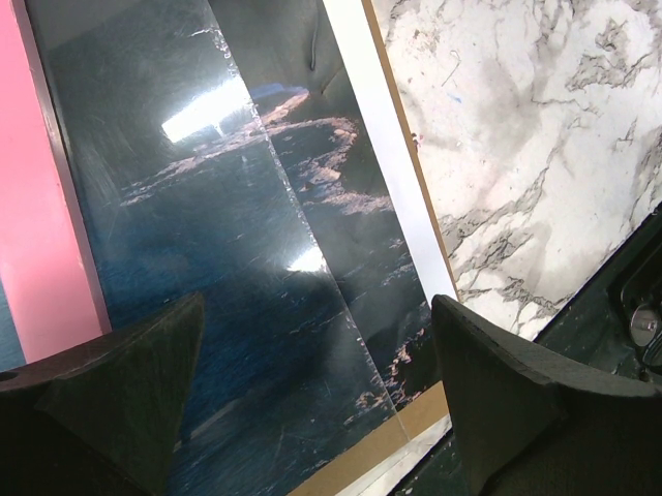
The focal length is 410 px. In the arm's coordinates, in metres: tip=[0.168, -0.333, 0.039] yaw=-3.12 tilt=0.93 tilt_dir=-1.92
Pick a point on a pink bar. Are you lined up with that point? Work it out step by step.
Pink bar: at (54, 295)
Going straight down, the gripper lands at: (294, 296)
Error right in the image ≈ -0.084 m
Error up in the image ≈ 0.006 m
Image right, in the arm's axes = (cos(yaw), sin(yaw)) = (cos(-3.12), sin(-3.12)) = (-1.000, -0.022)
Image up, in the arm's axes = (-sin(yaw), cos(yaw)) = (0.022, -1.000)
Move = error right * image right + error up * image up = -0.084 * (-1.000, -0.022) + 0.006 * (0.022, -1.000) = (0.084, -0.004) m
Goal = tip + move = (0.168, -0.333) + (0.084, -0.004) = (0.252, -0.337) m
Length of the move = sqrt(0.084^2 + (-0.004)^2) = 0.084 m
Lined up (within 0.02 m)? 0.084 >= 0.02, so no
